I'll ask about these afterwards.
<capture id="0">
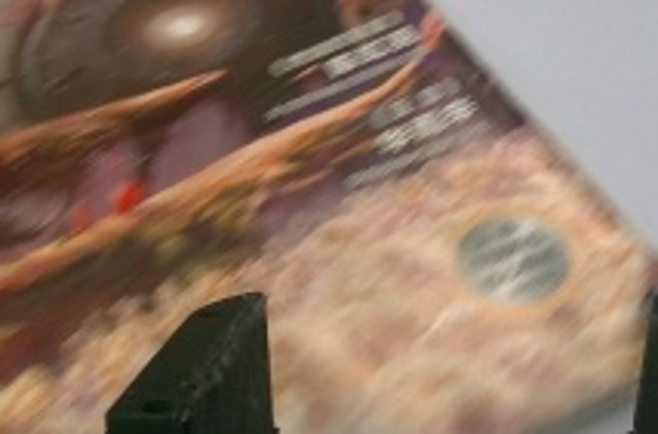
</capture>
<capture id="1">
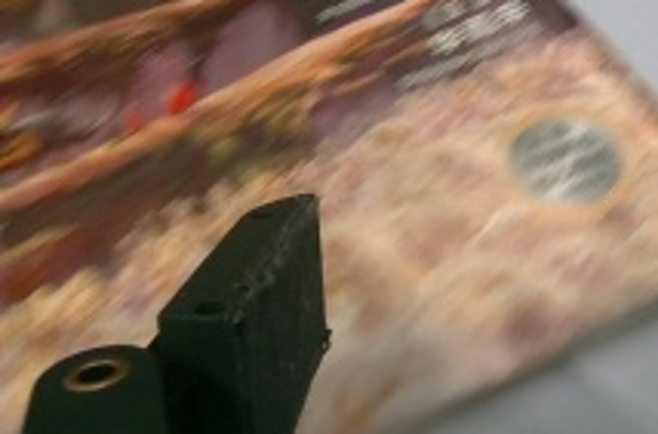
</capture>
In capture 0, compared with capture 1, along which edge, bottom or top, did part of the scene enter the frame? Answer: top
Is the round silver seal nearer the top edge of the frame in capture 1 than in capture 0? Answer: yes
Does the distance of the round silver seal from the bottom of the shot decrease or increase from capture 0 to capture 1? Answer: increase
